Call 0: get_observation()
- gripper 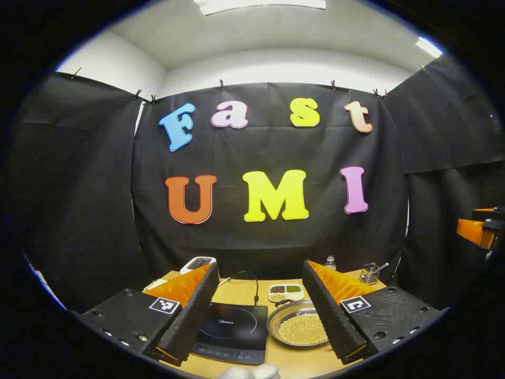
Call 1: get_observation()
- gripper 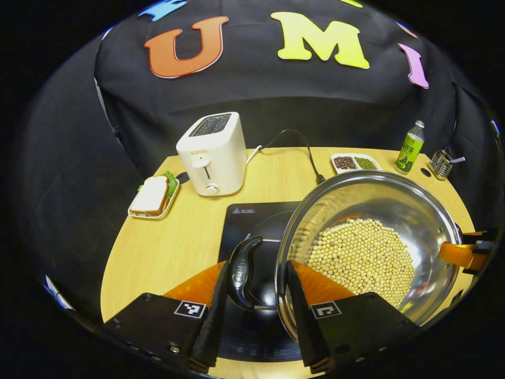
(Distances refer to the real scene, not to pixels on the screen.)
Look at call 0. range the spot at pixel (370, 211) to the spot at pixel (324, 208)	28.7 cm
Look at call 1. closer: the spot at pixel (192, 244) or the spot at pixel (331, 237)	The spot at pixel (331, 237)
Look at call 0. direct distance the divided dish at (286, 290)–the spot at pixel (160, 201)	84.7 cm
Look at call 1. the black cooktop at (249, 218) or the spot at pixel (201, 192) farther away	The spot at pixel (201, 192)
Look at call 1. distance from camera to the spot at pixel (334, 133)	54.8 cm
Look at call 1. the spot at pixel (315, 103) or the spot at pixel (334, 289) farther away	The spot at pixel (315, 103)
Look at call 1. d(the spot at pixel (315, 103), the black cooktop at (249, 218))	48.3 cm
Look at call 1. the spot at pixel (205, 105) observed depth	48.5 cm
